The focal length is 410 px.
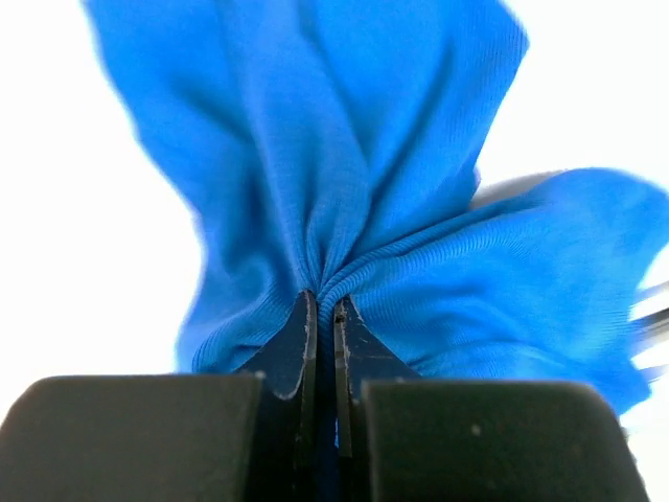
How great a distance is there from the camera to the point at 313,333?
0.354 ft

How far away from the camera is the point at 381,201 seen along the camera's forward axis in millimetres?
171

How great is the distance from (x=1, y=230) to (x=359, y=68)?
21.3 cm

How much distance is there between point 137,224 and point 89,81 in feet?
0.256

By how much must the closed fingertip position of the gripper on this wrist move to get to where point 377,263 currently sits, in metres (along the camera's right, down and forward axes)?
(0.018, -0.016, 0.007)

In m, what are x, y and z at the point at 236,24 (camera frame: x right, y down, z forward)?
(-0.046, -0.106, 0.187)

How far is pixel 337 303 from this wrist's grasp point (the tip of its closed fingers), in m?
0.012

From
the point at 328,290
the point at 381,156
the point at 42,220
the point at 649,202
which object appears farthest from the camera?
the point at 42,220

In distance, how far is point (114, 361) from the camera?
0.234 m

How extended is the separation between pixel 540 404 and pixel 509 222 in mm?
155

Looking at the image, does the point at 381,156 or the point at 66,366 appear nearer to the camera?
the point at 381,156

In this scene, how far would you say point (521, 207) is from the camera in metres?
0.195

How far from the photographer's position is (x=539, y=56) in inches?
8.15

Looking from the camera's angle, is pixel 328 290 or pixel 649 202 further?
pixel 649 202

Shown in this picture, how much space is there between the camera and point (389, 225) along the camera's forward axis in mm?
169

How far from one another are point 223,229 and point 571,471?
191mm

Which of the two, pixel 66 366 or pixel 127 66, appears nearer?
pixel 127 66

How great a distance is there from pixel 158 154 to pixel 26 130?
7.6 centimetres

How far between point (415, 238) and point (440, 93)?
67mm

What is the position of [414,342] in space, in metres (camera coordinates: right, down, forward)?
(0.033, 0.037, 0.170)

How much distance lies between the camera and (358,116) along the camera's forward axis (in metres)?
0.181

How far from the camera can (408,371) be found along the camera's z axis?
0.271ft

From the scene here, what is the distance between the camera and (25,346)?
23.4 cm

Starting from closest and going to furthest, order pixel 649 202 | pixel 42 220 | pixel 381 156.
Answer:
pixel 381 156 < pixel 649 202 < pixel 42 220

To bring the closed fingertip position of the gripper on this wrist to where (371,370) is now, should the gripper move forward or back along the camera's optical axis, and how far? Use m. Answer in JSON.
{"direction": "back", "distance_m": 0.066}

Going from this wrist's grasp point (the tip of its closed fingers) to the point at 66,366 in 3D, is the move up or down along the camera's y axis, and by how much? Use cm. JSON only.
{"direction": "down", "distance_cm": 4.6}

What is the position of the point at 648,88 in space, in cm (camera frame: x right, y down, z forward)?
(16.2, -8.6, 20.9)
